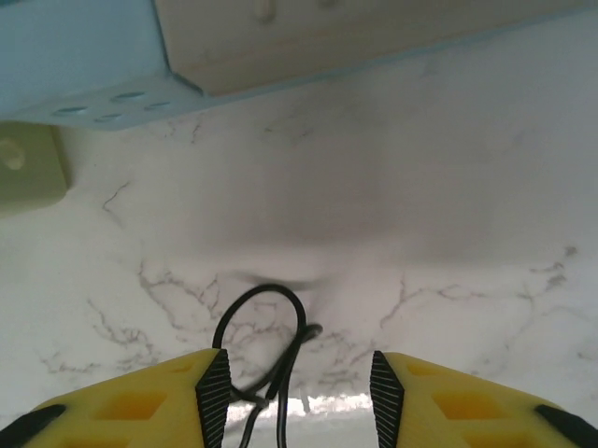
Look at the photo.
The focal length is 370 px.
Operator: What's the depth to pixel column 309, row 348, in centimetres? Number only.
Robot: 13
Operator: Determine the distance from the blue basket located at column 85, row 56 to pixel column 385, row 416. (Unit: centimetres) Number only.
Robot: 8
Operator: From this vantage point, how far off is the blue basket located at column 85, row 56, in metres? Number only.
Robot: 0.04
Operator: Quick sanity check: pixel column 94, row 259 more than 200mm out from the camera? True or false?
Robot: false
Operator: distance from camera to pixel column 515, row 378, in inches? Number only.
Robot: 5
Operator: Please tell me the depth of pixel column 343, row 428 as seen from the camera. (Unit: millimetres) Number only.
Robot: 134
